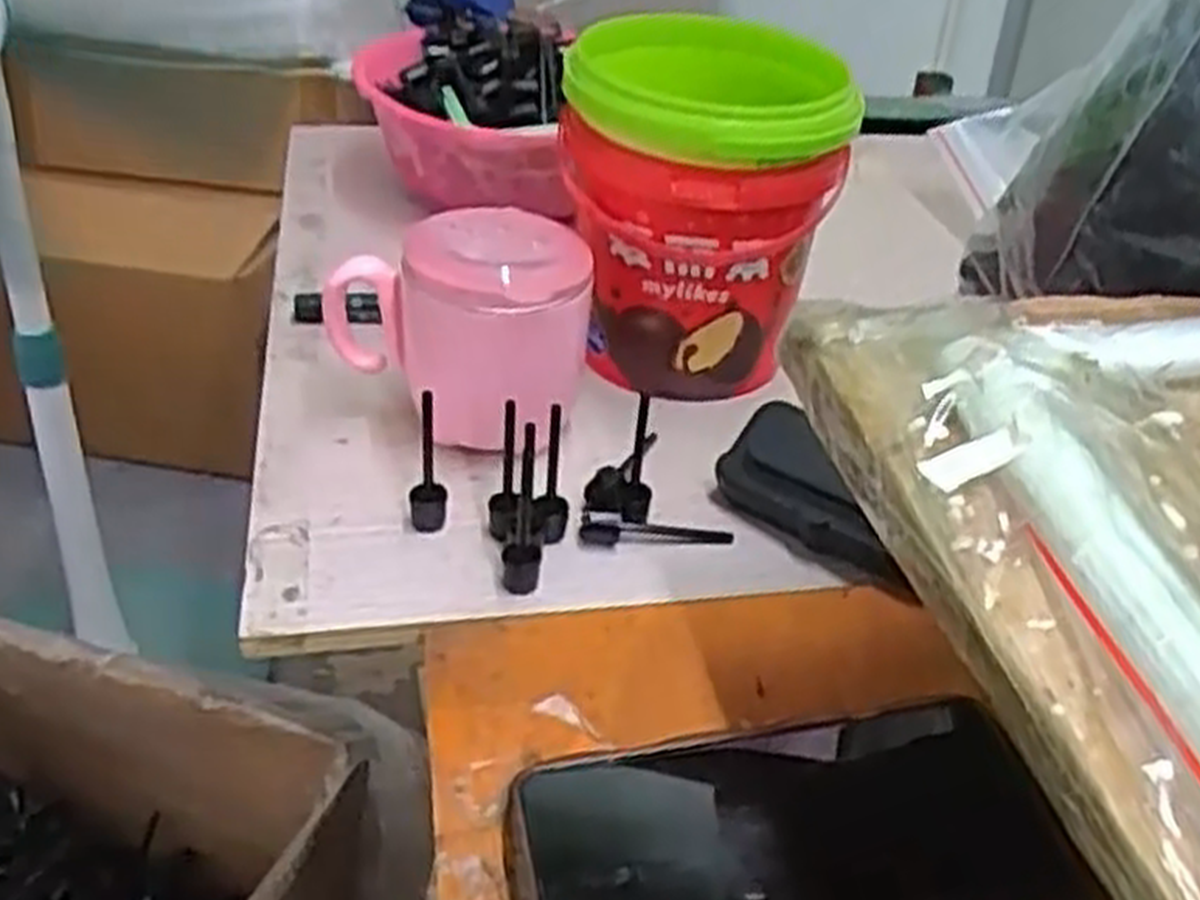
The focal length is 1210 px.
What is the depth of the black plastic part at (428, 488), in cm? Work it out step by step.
Endpoints: (427, 390), (426, 534)
Physical size ≈ 5.8 cm
Size in pixels = √((427 − 426)² + (534 − 390)²) = 144 px
Depth = focal length × physical size ÷ size in pixels = 1210 × 5.8 ÷ 144 = 48.7 cm
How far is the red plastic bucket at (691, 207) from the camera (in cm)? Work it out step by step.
Endpoints: (706, 14), (706, 402)
Physical size ≈ 18.9 cm
Size in pixels = 402 − 14 = 388 px
Depth = focal length × physical size ÷ size in pixels = 1210 × 18.9 ÷ 388 = 58.9 cm
